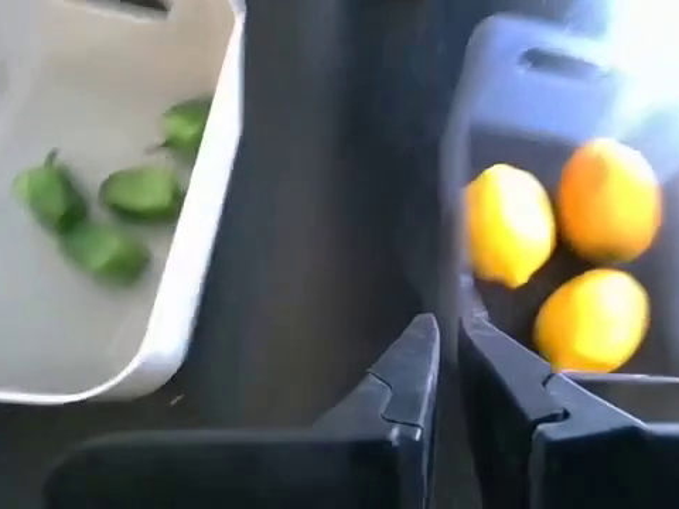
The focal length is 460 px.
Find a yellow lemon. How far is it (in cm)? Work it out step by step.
Pixel: (608, 191)
Edges: (558, 200), (661, 200)
Apparent size = 661 - 558 = 103 px
Real size ≈ 5.8 cm
Distance = focal length · real size / apparent size = 460 · 5.8 / 103 = 25.9 cm
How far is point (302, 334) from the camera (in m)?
0.247
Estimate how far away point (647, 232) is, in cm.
26.8
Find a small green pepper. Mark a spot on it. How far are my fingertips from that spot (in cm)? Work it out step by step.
Where the fingertips would meet: at (455, 333), depth ≈ 10.9 cm
Small green pepper: at (45, 190), depth ≈ 21.4 cm
Ahead = object depth - fingertip depth = 21.4 - 10.9 = 10.5 cm
Right of the fingertips ≈ -18.2 cm
Down from the fingertips ≈ -4.9 cm
Distance = √(ahead² + right² + down²) = √(10.5² + (-18.2)² + (-4.9)²) = 21.6 cm
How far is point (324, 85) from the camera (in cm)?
31.2
